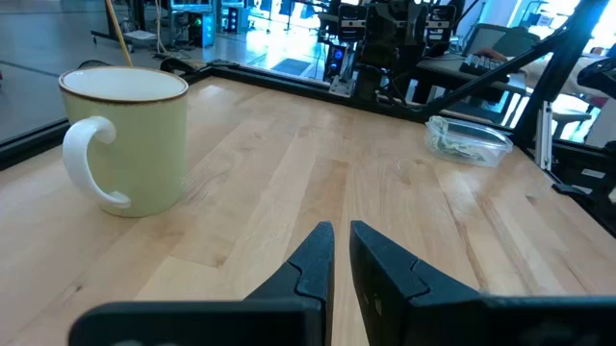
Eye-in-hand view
Question: which of the white mug and the packets does the camera see from farther away
Answer in a sentence.
Answer: From the camera's viewpoint, the farther of the white mug and the packets is the packets.

Question: How long is the white mug please? Answer in a sentence.
Answer: The object referred to as the white mug is roughly 0.142m long.

Question: Not the length, the width: how wide is the white mug? Tell me briefly.
Answer: In reality, the white mug is 0.097m wide.

